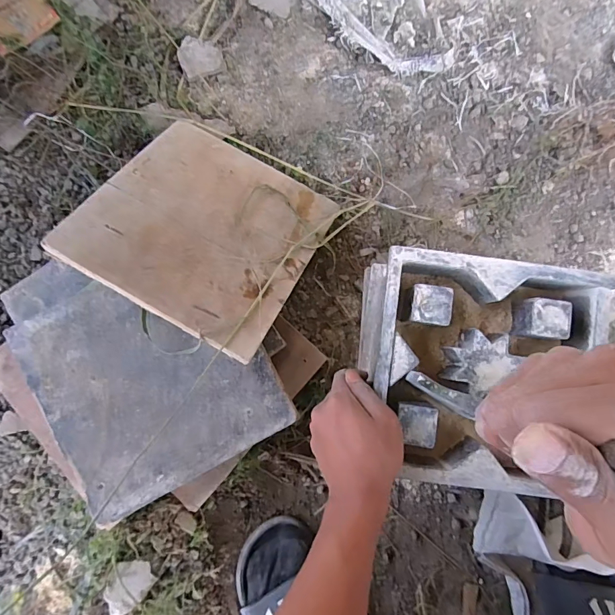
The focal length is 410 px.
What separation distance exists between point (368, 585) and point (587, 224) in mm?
522

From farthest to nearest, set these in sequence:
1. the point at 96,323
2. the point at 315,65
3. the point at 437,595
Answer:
the point at 315,65 > the point at 437,595 > the point at 96,323

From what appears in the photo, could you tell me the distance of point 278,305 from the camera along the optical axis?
448 millimetres

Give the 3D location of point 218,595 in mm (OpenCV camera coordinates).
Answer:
(-112, 363, 511)

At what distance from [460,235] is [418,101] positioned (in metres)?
0.197

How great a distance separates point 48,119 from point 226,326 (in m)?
0.374

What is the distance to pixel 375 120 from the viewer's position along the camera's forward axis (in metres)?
0.560

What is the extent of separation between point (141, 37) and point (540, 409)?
25.44 inches

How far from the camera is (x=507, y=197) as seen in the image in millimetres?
546

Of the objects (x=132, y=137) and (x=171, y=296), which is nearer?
(x=171, y=296)

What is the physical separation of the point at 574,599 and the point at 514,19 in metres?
0.750

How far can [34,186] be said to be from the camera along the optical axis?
0.543m

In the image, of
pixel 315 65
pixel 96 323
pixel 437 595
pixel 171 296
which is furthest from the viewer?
pixel 315 65

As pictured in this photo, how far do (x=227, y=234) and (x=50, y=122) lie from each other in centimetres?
29.1

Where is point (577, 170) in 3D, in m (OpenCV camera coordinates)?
(0.366, -0.185, 0.550)

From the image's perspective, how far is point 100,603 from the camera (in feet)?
1.618

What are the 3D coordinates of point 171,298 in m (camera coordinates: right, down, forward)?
(-0.140, -0.009, 0.416)

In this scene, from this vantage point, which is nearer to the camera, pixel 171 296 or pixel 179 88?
pixel 171 296

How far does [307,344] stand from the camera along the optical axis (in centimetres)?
51.8

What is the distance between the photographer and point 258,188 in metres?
0.512

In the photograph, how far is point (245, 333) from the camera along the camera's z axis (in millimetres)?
422

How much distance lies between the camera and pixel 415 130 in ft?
1.828

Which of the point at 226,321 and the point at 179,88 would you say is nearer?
the point at 226,321
